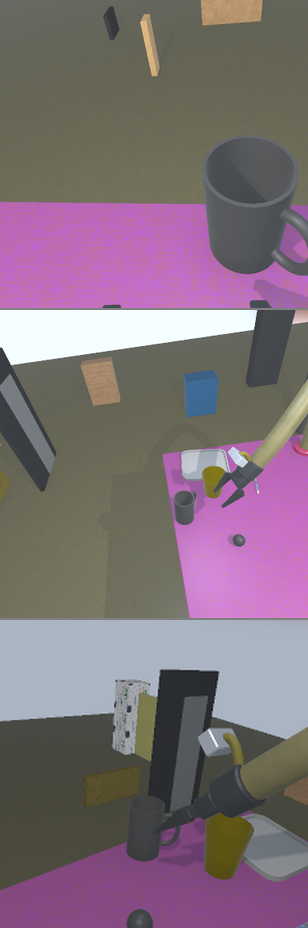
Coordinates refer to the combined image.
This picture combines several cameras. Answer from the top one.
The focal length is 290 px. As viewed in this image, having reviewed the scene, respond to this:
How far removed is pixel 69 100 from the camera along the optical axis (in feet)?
7.215

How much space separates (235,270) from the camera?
0.877 feet

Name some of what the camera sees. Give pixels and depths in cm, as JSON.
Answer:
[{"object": "mug", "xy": [259, 225], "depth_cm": 20.3}]

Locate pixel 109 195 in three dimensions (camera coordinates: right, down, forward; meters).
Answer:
(-0.224, 0.209, 1.502)

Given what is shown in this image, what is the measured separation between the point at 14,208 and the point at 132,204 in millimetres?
152

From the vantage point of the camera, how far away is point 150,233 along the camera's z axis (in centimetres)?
31.8

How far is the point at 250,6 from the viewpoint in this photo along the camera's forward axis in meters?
2.516

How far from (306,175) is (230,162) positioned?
128.8cm

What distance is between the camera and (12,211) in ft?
1.244

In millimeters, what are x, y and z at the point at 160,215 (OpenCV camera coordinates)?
(8, 70, 331)

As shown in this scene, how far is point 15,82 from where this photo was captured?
252.4 centimetres

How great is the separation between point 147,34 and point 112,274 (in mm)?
1943

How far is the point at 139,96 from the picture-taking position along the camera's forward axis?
2.070 metres

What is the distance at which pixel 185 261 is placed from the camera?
288 mm
